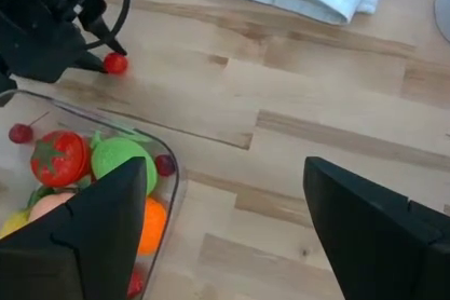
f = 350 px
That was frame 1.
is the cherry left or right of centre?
Left

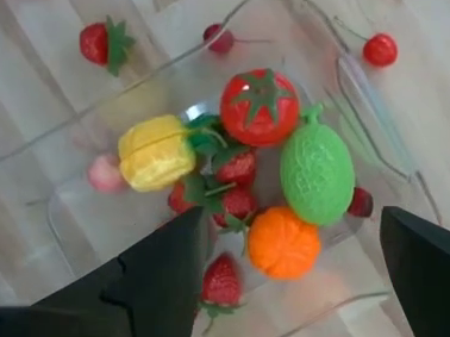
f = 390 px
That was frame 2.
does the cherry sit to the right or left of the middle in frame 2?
Right

